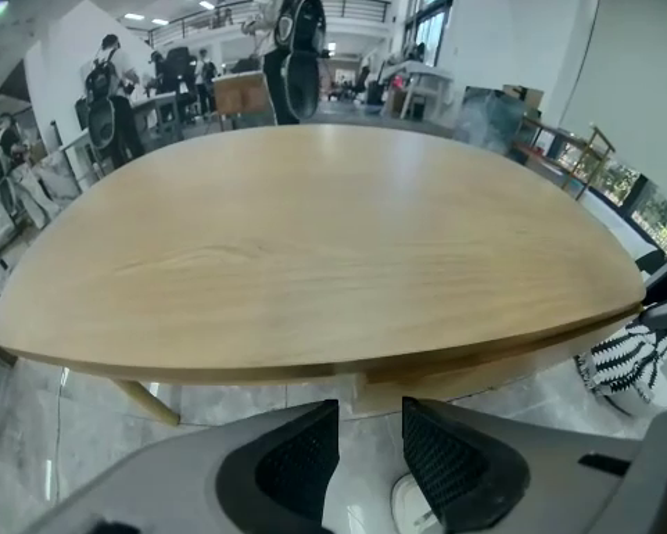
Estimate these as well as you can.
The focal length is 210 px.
Input: Distance between the desk at 318,248 and point 345,146 please
A: 22.1 cm B: 13.2 cm
Output: A: 22.1 cm
Input: Which sits further from the lens, point 549,187 or the desk at 318,248?
A: the desk at 318,248 B: point 549,187
Output: B: point 549,187
Input: Given point 533,214 and point 212,125, return the one farther from the camera.
A: point 212,125 B: point 533,214
Output: A: point 212,125
Input: Which one is less deep in the scene, point 197,426 or point 300,182?
A: point 197,426 B: point 300,182
Output: B: point 300,182
Input: What is the distance between the camera and point 345,146?
A: 26.4 cm B: 45.2 cm
Output: A: 26.4 cm
Input: How far is point 474,205 from me, looking through this camera?
A: 28.4 cm B: 4.1 cm C: 14.9 cm D: 7.9 cm
Output: C: 14.9 cm
Input: What's the spatial distance between point 212,125 and point 549,187?
A: 296.7 cm B: 447.5 cm
Output: A: 296.7 cm
